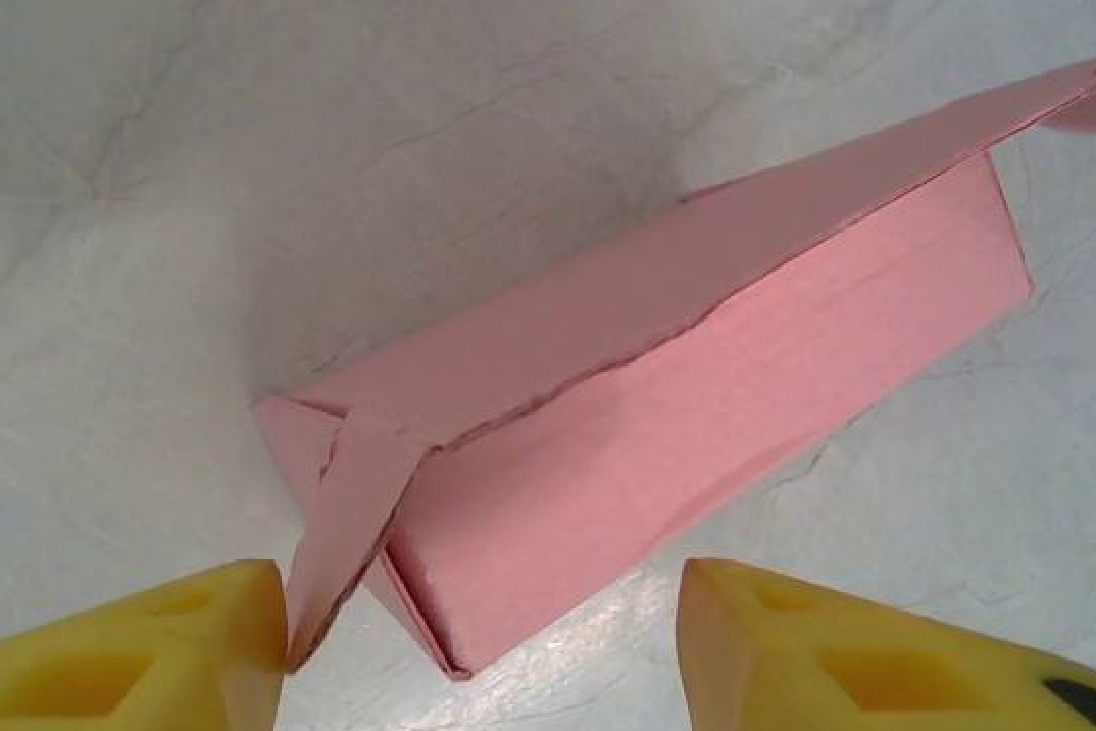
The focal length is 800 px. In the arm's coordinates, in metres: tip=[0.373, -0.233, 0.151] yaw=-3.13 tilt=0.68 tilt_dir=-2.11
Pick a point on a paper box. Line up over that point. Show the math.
Paper box: at (496, 462)
Going straight down, the gripper lands at: (407, 560)
Error right in the image ≈ 0.014 m
Error up in the image ≈ 0.014 m
Image right, in the arm's axes = (cos(yaw), sin(yaw)) = (cos(-3.13), sin(-3.13)) = (-1.000, -0.012)
Image up, in the arm's axes = (-sin(yaw), cos(yaw)) = (0.012, -1.000)
Move = error right · image right + error up · image up = 0.014 · (-1.000, -0.012) + 0.014 · (0.012, -1.000) = (-0.014, -0.014) m
New position = tip + move = (0.373, -0.233) + (-0.014, -0.014) = (0.359, -0.247) m
Distance to move = √((-0.014)² + (-0.014)²) = 0.01980 m
Lined up to begin with (within 0.02 m)? 0.01980 < 0.02, so yes
